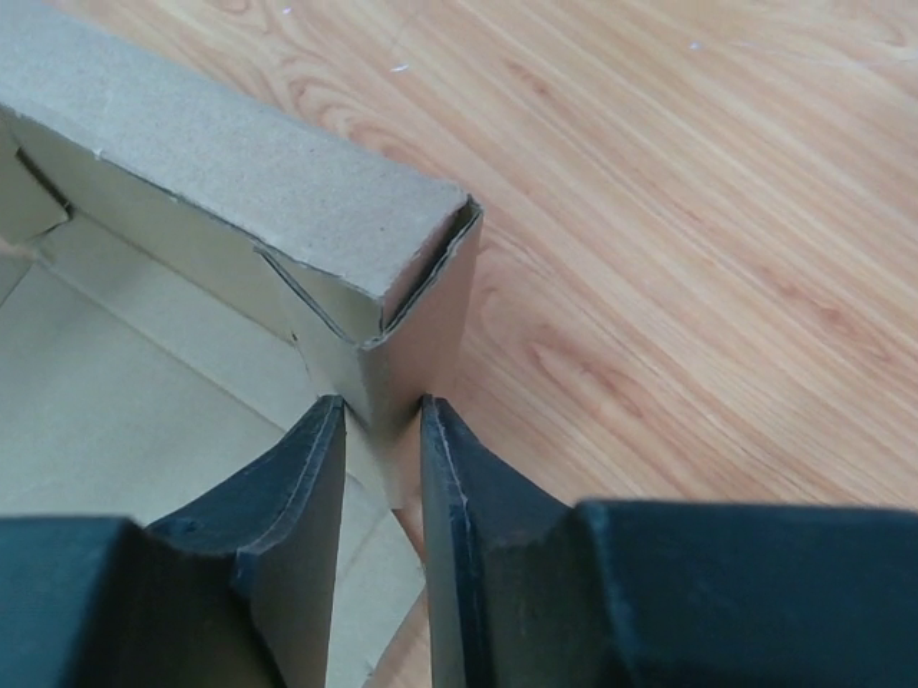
how much to nudge the hand left or right for the box at (x=83, y=376)
I need it in cm. Reply in plain English.
With respect to the gripper tips, the lateral displacement of the box at (x=83, y=376) is 11.6cm left.
How far in the gripper's pointing direction does the box at (x=83, y=376) lie beyond the fingertips? I need it in cm. Reply in plain English.
Along the gripper's pointing direction, the box at (x=83, y=376) lies ahead of the fingertips by 6.8cm.
